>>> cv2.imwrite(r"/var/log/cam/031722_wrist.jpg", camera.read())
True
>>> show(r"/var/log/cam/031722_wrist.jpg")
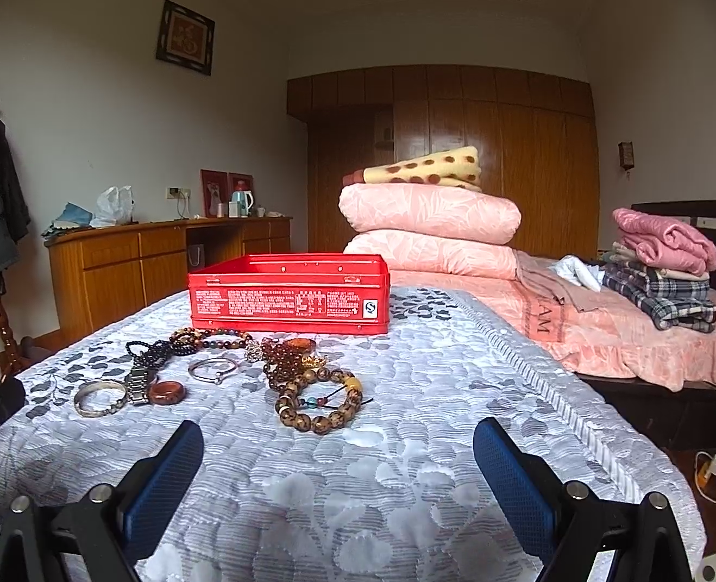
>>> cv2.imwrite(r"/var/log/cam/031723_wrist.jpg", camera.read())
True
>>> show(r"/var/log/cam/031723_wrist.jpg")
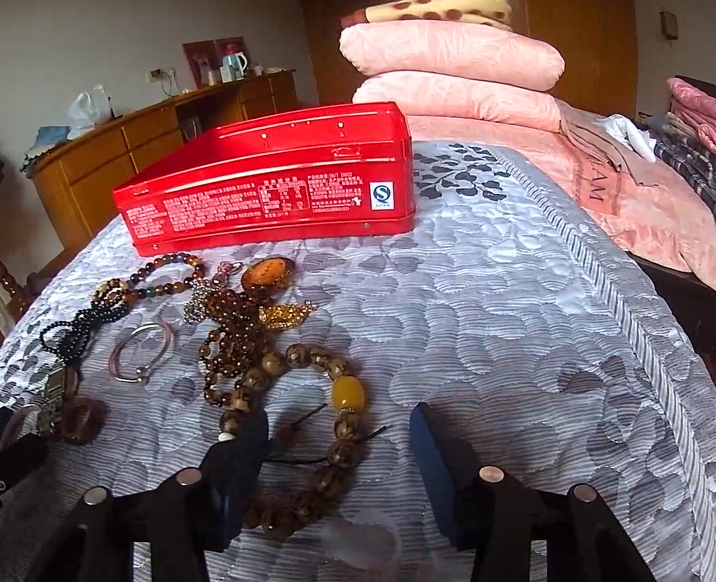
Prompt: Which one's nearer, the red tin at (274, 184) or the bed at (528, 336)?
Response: The bed

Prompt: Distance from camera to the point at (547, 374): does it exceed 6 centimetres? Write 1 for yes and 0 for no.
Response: 1

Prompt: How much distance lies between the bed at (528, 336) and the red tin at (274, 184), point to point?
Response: Roughly 18.3 centimetres

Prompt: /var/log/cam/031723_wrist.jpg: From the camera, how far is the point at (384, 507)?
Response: Roughly 9.5 centimetres

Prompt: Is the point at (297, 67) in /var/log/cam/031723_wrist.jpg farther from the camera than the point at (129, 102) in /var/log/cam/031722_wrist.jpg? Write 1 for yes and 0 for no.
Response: 1

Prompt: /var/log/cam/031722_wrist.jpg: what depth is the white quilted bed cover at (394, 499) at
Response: Roughly 13.3 centimetres

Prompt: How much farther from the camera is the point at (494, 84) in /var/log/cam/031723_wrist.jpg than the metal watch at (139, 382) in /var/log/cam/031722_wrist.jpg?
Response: 55.1 centimetres

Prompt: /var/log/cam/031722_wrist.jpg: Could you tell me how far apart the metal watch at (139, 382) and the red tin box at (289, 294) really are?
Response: Roughly 19.2 centimetres

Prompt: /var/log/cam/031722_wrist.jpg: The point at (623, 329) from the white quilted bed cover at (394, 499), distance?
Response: Roughly 102.4 centimetres

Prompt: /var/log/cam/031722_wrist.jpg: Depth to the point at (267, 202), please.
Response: Roughly 359.1 centimetres

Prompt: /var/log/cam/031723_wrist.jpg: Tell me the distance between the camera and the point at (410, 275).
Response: Roughly 19.7 centimetres

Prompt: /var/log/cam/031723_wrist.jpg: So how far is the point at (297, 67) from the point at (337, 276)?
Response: Roughly 412.6 centimetres

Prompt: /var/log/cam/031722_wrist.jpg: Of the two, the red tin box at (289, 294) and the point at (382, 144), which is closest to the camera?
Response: The red tin box at (289, 294)

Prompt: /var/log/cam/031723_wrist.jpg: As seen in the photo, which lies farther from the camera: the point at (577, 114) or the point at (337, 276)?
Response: The point at (577, 114)

